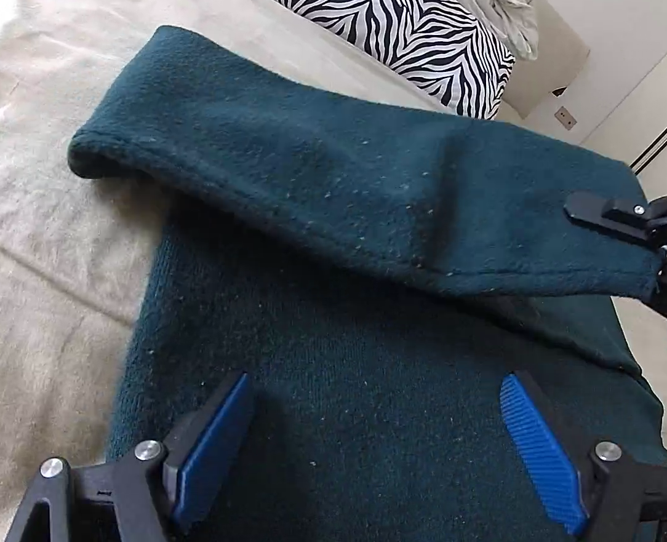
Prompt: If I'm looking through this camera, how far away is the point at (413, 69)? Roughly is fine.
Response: The depth is 25 in.

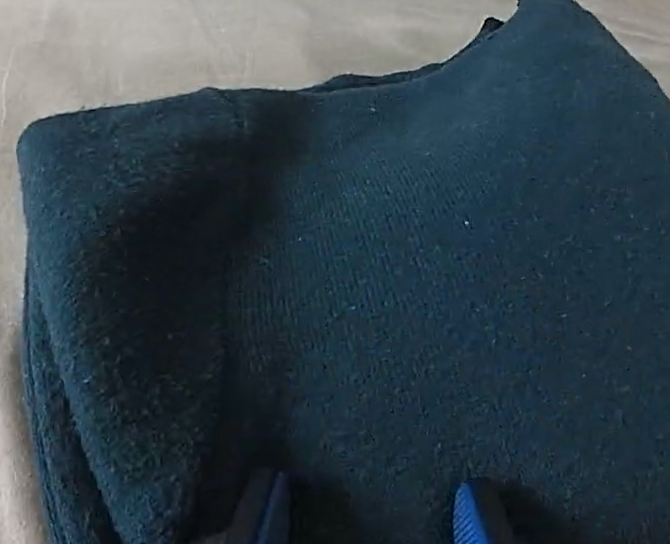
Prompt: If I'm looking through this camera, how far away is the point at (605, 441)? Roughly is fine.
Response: The depth is 5 in.

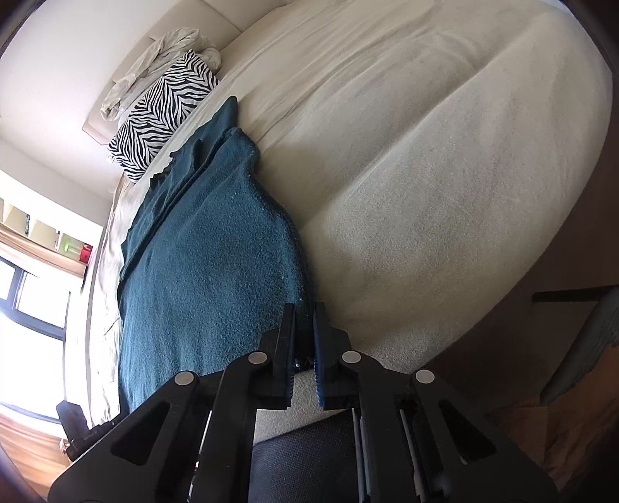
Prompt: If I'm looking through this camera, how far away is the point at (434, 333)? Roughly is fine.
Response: The depth is 4 in.

